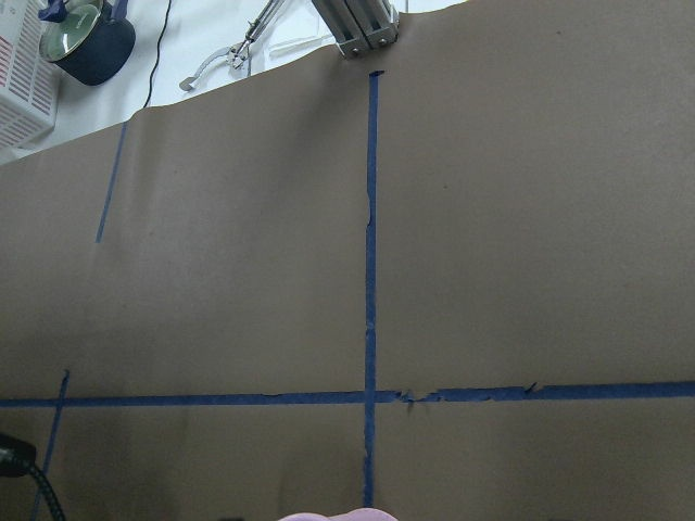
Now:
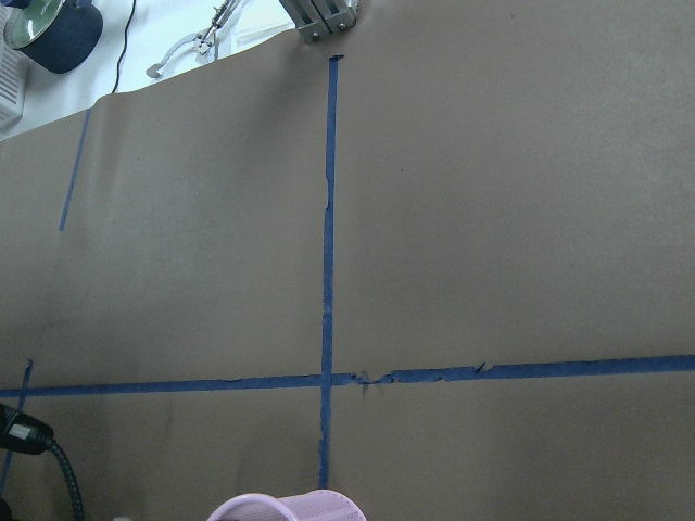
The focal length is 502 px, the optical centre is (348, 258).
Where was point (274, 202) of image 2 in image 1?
[314, 216]
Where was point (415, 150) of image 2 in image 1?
[459, 166]
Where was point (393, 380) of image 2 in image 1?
[439, 398]
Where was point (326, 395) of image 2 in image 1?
[370, 412]
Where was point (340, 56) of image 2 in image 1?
[381, 72]
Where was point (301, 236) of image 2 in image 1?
[342, 251]
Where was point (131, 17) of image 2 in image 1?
[164, 31]
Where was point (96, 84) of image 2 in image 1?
[129, 96]
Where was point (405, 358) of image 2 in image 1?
[452, 377]
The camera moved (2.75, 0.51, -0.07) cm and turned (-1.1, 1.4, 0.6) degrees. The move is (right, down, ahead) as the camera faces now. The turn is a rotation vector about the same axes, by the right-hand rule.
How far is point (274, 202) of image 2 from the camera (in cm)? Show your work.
Same point in image 1: (314, 216)
Lens distortion: small
Corrected for the turn = (314, 216) rotated by (1.1, -1.4, -0.6) degrees = (301, 207)
Disparity in x = 301 - 274 = 27 px
Pixels from centre = 301 - 348 = -47 px
Depth = (focal length × move right - pixels from centre × move ahead) / disparity = (502 × 2.75 - (-47) × (-0.07)) / 27 = (1380.5 - 3.29) / 27 = 1377.21 / 27 = 51.0 cm
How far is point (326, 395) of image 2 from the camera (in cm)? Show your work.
Same point in image 1: (370, 412)
Lens distortion: small
Corrected for the turn = (370, 412) rotated by (1.1, -1.4, -0.6) degrees = (359, 401)
Disparity in x = 359 - 326 = 33 px
Pixels from centre = 359 - 348 = 11 px
Depth = (focal length × move right - pixels from centre × move ahead) / disparity = (502 × 2.75 - 11 × (-0.07)) / 33 = (1380.5 - (-0.77)) / 33 = 1381.27 / 33 = 41.9 cm
